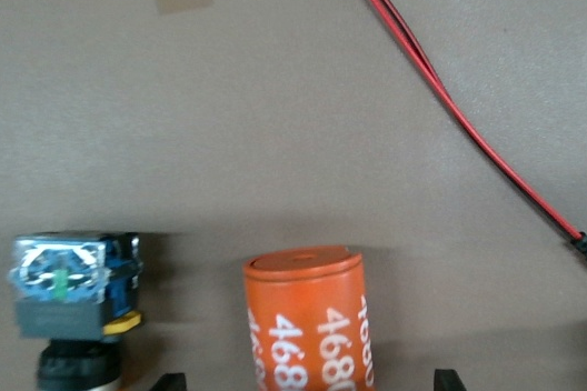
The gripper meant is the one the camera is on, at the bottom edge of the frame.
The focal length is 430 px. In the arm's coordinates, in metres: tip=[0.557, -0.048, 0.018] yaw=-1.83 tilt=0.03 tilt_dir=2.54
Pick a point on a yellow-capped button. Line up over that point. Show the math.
Yellow-capped button: pixel (73, 303)
Where the gripper would land: (312, 381)
Error right in the picture: about -0.089 m
Error up in the picture: about 0.032 m
Picture right, in the arm's axes = (cos(yaw), sin(yaw)) = (cos(-1.83), sin(-1.83)) = (-0.256, -0.967)
Picture up, in the arm's axes = (-sin(yaw), cos(yaw)) = (0.967, -0.256)
Move = error right * picture right + error up * picture up = -0.089 * (-0.256, -0.967) + 0.032 * (0.967, -0.256) = (0.054, 0.078) m
Goal = tip + move = (0.557, -0.048) + (0.054, 0.078) = (0.611, 0.030) m
Distance to move = sqrt(0.054^2 + 0.078^2) = 0.095 m
Already lined up (within 0.02 m)? 0.095 >= 0.02, so no
